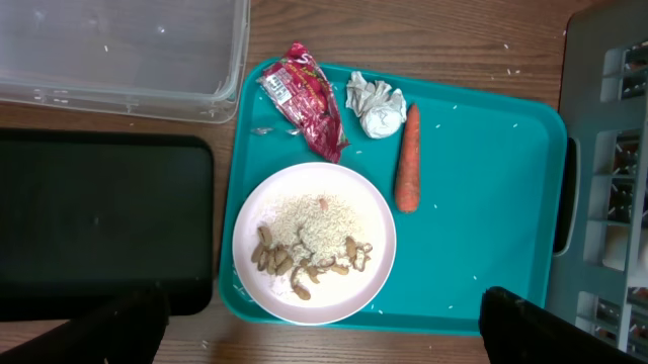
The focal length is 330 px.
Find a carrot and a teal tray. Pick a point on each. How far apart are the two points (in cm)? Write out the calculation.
Carrot: pixel (407, 156), depth ~ 38.6 cm
Teal tray: pixel (486, 203), depth ~ 42.2 cm
Offset in the image plane ~ 12.6 cm
Depth offset = 42.2 - 38.6 = 3.6 cm
Total distance = sqrt(offset in the image plane**2 + depth offset**2) = sqrt(12.6**2 + 3.6**2) = 13.1 cm
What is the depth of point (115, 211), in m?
0.358
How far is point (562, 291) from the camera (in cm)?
40.7
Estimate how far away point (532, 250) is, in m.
0.433
